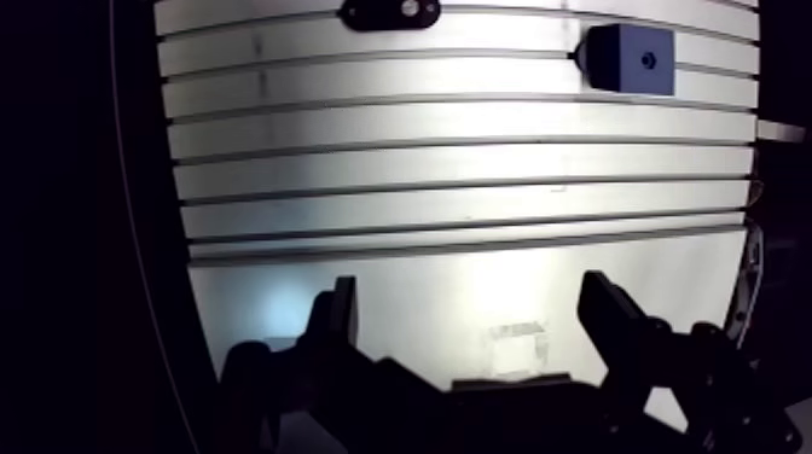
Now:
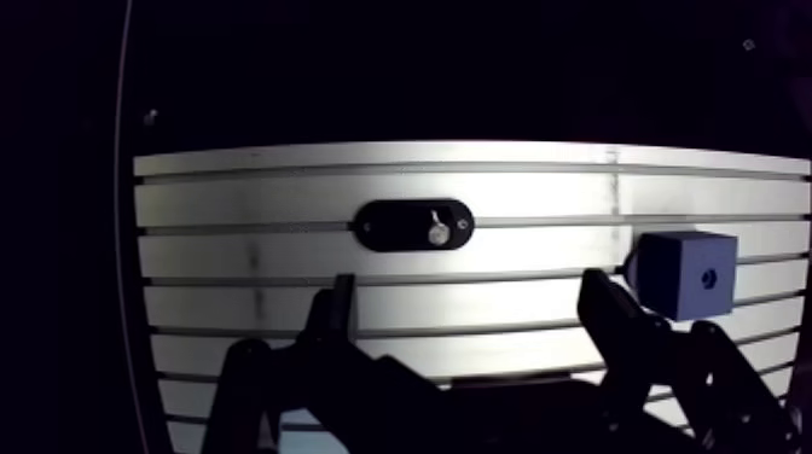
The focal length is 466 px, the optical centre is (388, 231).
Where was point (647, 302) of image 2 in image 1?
[595, 85]
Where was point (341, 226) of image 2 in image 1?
[330, 14]
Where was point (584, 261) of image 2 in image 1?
[540, 45]
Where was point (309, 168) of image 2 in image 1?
out of view
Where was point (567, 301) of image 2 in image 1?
[526, 78]
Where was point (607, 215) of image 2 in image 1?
[557, 11]
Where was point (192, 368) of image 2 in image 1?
[204, 152]
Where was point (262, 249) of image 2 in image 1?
[265, 39]
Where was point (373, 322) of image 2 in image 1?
[360, 93]
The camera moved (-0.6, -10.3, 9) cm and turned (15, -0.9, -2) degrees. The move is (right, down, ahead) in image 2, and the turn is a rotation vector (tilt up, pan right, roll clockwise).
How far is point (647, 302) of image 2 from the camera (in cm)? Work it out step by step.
Same point in image 1: (595, 85)
Lens distortion: too large to triangulate
Estimated depth ≈ 40.3 cm
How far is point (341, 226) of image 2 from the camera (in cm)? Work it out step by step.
Same point in image 1: (330, 14)
Lens distortion: too large to triangulate
Estimated depth ≈ 41.7 cm
